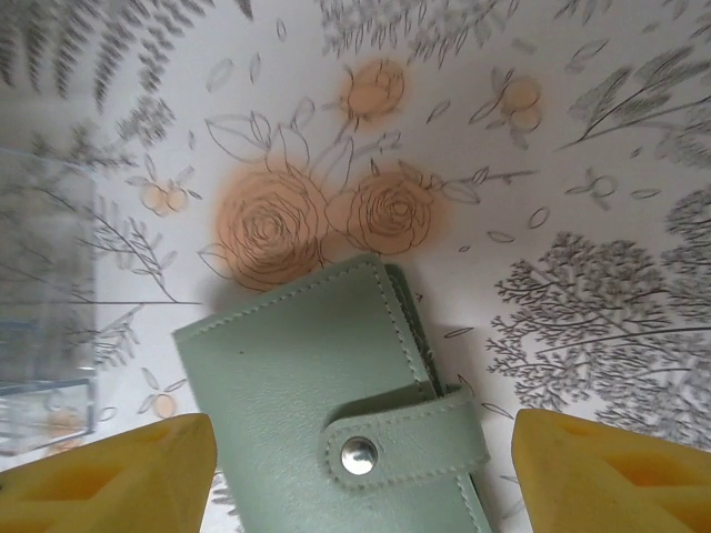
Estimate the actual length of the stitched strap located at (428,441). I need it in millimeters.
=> around 44 millimetres
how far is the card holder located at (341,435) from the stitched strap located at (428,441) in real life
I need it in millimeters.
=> around 23 millimetres
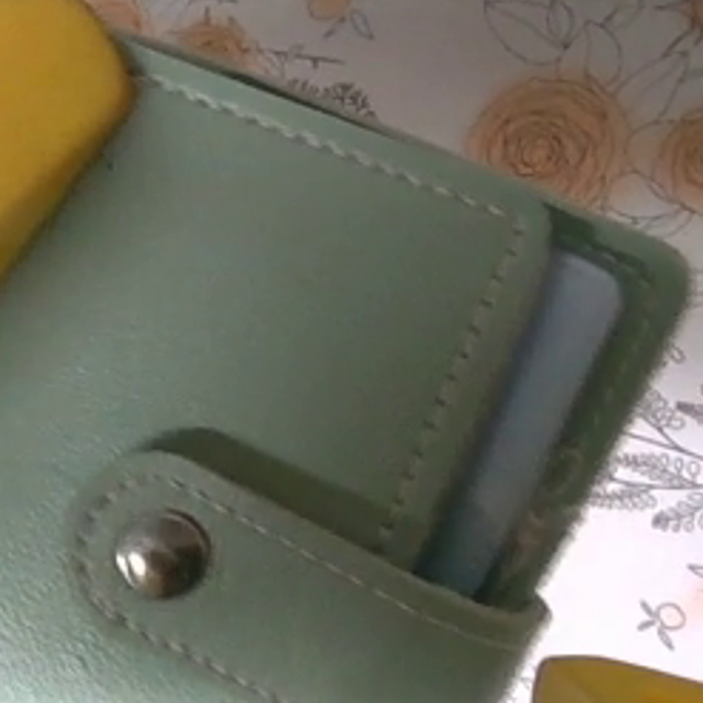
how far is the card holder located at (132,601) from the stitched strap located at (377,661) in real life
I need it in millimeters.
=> around 28 millimetres
